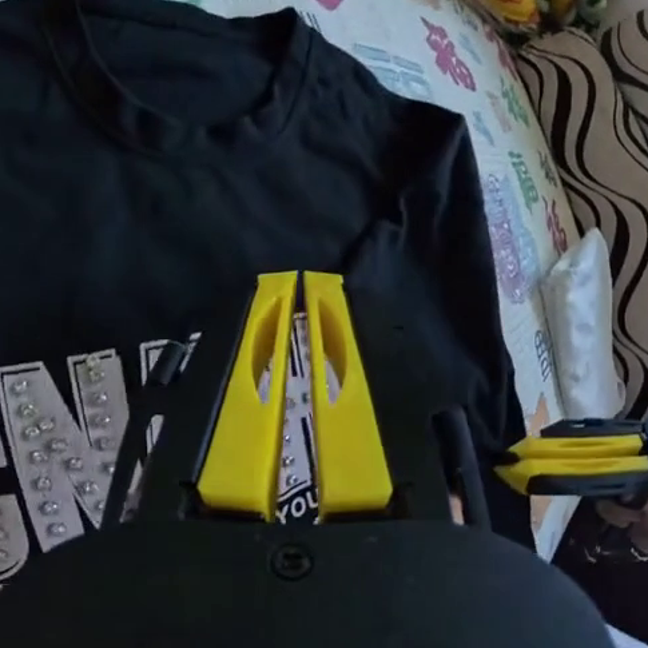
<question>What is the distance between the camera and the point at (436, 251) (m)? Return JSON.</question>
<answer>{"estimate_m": 0.305}</answer>
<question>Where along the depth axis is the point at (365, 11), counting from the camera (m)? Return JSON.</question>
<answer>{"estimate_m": 0.337}</answer>
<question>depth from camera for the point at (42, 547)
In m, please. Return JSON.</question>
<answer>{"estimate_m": 0.136}</answer>
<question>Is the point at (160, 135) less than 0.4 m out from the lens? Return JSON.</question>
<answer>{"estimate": true}</answer>
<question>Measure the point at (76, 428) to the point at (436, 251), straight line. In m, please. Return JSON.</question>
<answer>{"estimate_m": 0.284}</answer>
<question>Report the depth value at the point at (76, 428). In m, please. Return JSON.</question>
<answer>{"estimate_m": 0.156}</answer>
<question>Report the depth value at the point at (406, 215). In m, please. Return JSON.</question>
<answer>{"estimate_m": 0.293}</answer>
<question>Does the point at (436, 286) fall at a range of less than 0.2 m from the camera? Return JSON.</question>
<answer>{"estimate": false}</answer>
